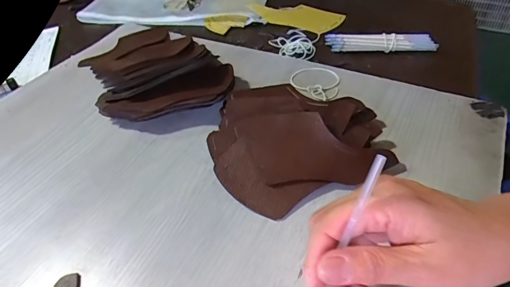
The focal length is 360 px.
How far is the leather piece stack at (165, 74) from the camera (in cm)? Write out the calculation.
Opposite edges: (95, 105), (234, 73)
Real size ≈ 18.9 cm
Size in pixels = √((234 − 95)² + (105 − 73)²) = 143 px
Depth = focal length × real size ÷ size in pixels = 360 × 18.9 ÷ 143 = 47.6 cm
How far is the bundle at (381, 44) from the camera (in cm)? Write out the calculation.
Opposite edges: (324, 44), (438, 44)
Real size ≈ 15.5 cm
Size in pixels = 438 − 324 = 114 px
Depth = focal length × real size ÷ size in pixels = 360 × 15.5 ÷ 114 = 48.9 cm
